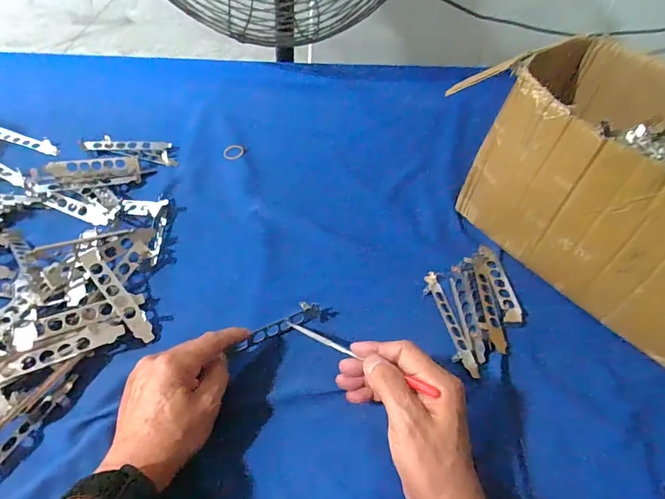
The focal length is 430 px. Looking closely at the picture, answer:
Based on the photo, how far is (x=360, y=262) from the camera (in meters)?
0.511

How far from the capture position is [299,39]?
2.551 feet

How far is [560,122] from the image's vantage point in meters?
0.410

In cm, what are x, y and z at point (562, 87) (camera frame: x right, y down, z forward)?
(29.9, -21.1, 57.6)

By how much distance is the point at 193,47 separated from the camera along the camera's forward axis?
2.529m

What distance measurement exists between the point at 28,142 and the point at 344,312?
1.746ft

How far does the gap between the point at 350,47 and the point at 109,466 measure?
108.2 cm

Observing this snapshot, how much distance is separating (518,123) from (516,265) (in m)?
0.165

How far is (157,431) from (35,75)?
2.435 feet

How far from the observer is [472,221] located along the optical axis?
56.7 cm

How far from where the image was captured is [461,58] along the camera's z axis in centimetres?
103.6

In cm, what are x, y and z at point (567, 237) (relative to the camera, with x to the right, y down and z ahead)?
(24.5, -1.2, 46.1)

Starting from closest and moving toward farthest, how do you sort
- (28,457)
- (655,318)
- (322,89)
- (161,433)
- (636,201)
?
1. (161,433)
2. (28,457)
3. (636,201)
4. (655,318)
5. (322,89)

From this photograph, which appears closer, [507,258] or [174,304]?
[174,304]

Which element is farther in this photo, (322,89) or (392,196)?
(322,89)

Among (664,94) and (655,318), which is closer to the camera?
(655,318)

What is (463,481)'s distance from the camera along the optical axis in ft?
0.974

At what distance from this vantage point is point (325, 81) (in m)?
0.839

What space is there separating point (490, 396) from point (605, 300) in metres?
0.168

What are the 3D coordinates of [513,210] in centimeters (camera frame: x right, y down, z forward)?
(20.5, -4.4, 49.9)

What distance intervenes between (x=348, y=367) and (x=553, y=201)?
27.2 centimetres

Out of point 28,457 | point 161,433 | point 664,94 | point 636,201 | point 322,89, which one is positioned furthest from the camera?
point 322,89

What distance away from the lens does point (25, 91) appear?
0.708m
